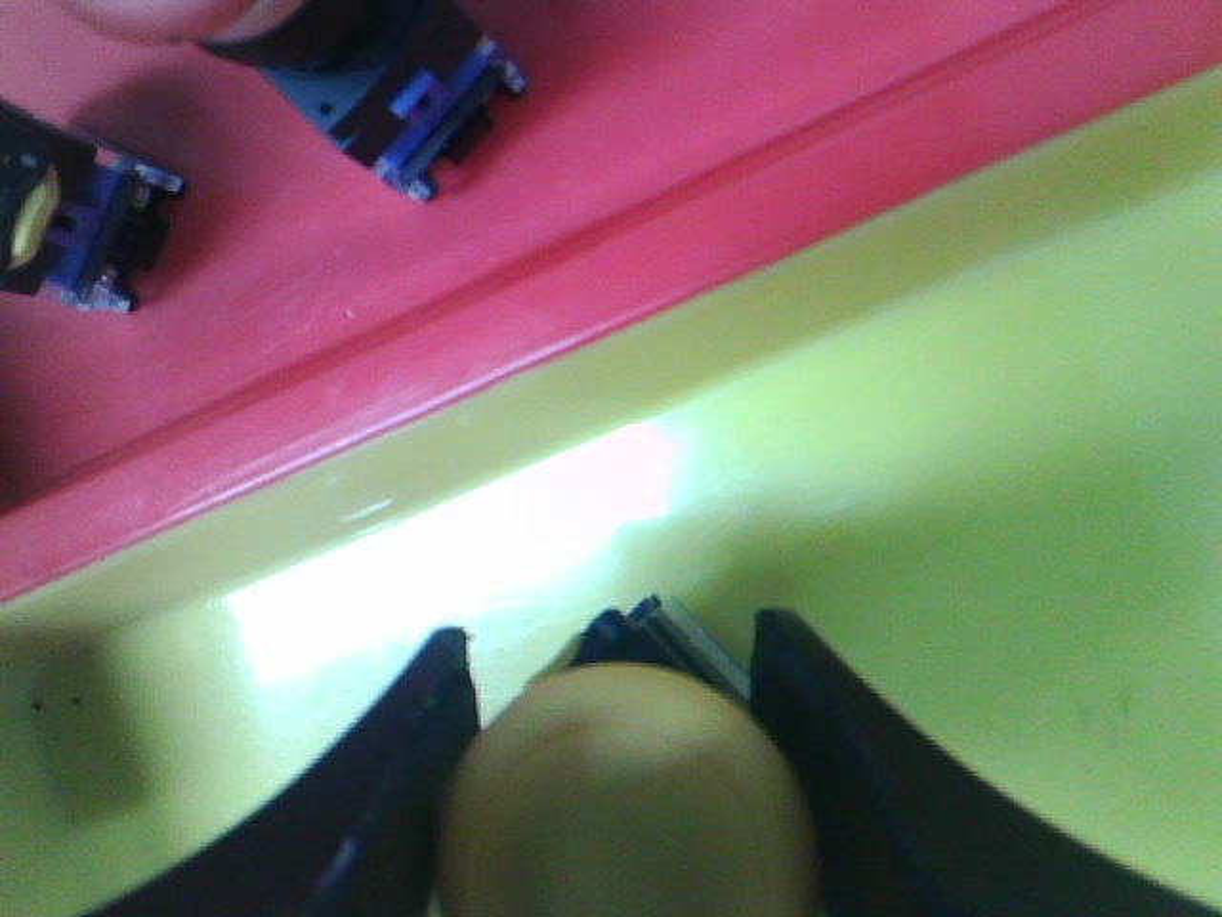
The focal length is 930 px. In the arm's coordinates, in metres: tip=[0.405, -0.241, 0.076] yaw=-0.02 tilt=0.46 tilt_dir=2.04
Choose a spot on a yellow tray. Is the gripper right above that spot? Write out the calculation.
Yellow tray: at (936, 434)
Going straight down, the gripper lands at: (622, 692)
Error right in the picture ~ 0.045 m
Error up in the picture ~ 0.032 m
Picture right, in the arm's axes = (cos(yaw), sin(yaw)) = (cos(-0.02), sin(-0.02)) = (1.000, -0.020)
Picture up, in the arm's axes = (-sin(yaw), cos(yaw)) = (0.020, 1.000)
Move = error right * picture right + error up * picture up = 0.045 * (1.000, -0.020) + 0.032 * (0.020, 1.000) = (0.046, 0.031) m
Goal = tip + move = (0.405, -0.241) + (0.046, 0.031) = (0.451, -0.210) m
Length of the move = sqrt(0.046**2 + 0.031**2) = 0.055 m
Lined up (within 0.02 m)? 0.055 >= 0.02, so no
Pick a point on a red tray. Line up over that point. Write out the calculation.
Red tray: at (690, 142)
Going straight down, the gripper lands at: (622, 692)
Error right in the picture ~ 0.004 m
Error up in the picture ~ 0.087 m
Picture right, in the arm's axes = (cos(yaw), sin(yaw)) = (cos(-0.02), sin(-0.02)) = (1.000, -0.020)
Picture up, in the arm's axes = (-sin(yaw), cos(yaw)) = (0.020, 1.000)
Move = error right * picture right + error up * picture up = 0.004 * (1.000, -0.020) + 0.087 * (0.020, 1.000) = (0.006, 0.087) m
Goal = tip + move = (0.405, -0.241) + (0.006, 0.087) = (0.411, -0.154) m
Length of the move = sqrt(0.006**2 + 0.087**2) = 0.087 m
Lined up before the move (within 0.02 m)? 0.087 >= 0.02, so no
